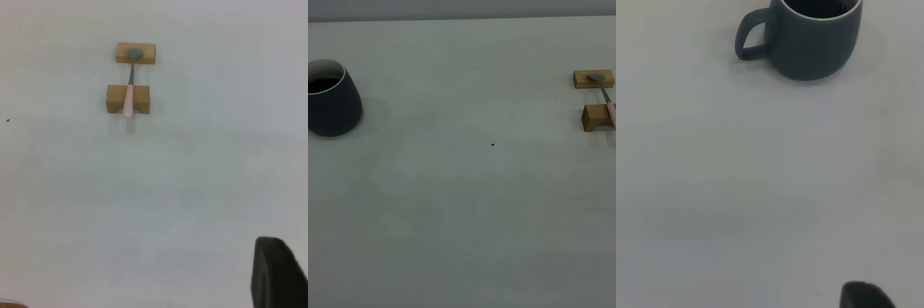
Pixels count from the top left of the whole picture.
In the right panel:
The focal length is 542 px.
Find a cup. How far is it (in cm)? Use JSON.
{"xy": [816, 30], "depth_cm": 50.7}
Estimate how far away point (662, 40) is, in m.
0.598
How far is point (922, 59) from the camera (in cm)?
57.6
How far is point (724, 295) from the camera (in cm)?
47.1
